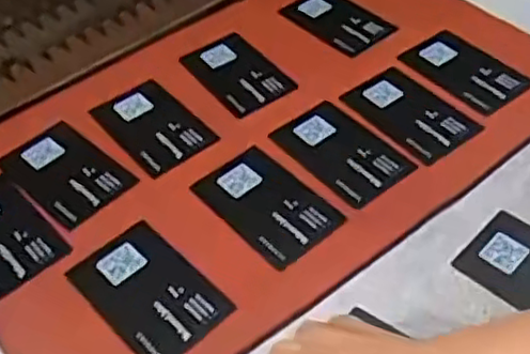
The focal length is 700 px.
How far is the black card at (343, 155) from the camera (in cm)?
43.1
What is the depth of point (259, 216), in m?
0.401
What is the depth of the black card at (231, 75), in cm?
49.7
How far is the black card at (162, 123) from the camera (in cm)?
46.0
